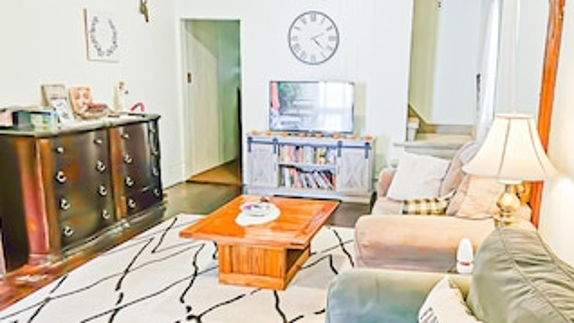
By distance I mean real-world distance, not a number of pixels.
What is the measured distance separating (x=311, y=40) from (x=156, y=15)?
1685mm

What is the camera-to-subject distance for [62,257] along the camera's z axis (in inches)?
142

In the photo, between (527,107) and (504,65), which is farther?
(504,65)

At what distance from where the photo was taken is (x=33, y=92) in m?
4.01

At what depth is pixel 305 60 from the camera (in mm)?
5582

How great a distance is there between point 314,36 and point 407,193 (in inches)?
106

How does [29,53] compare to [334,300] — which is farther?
[29,53]

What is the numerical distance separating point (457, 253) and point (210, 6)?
182 inches

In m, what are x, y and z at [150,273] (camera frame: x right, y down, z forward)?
(-0.87, 0.74, 3.31)

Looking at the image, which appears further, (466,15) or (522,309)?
(466,15)

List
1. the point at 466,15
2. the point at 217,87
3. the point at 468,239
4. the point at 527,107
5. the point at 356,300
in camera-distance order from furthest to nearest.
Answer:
the point at 217,87
the point at 466,15
the point at 527,107
the point at 468,239
the point at 356,300

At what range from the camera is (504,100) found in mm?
3591

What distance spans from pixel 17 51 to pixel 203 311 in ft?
8.06

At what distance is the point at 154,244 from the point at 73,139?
946mm

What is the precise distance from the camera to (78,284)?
125 inches

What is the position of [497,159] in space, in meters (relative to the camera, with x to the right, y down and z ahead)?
(0.89, -0.01, 1.96)

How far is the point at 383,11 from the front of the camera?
5.27 metres

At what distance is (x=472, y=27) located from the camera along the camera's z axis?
17.7 ft

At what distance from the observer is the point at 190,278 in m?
3.19

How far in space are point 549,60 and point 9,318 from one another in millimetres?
3090

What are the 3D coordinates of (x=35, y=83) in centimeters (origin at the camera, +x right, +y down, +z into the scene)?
(-188, -58, 401)

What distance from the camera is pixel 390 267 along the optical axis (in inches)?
90.6

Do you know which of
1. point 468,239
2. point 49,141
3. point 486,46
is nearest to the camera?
point 468,239
